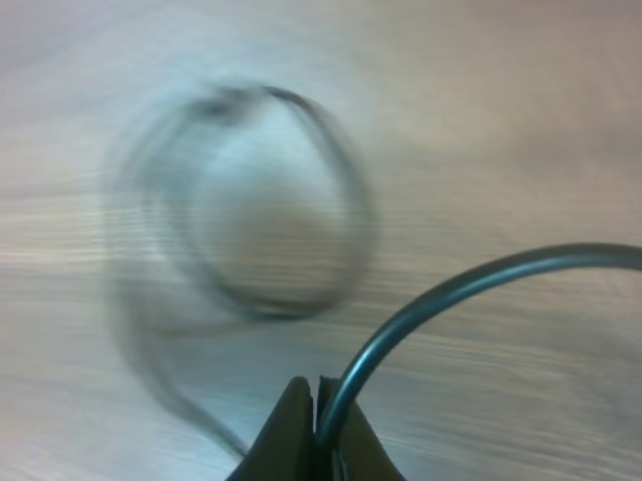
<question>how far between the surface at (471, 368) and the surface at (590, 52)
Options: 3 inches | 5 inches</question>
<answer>5 inches</answer>
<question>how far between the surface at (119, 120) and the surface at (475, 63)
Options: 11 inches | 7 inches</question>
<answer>7 inches</answer>
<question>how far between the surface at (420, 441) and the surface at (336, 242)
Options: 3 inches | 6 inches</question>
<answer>3 inches</answer>
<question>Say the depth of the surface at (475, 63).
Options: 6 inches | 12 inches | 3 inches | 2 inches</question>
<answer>6 inches</answer>
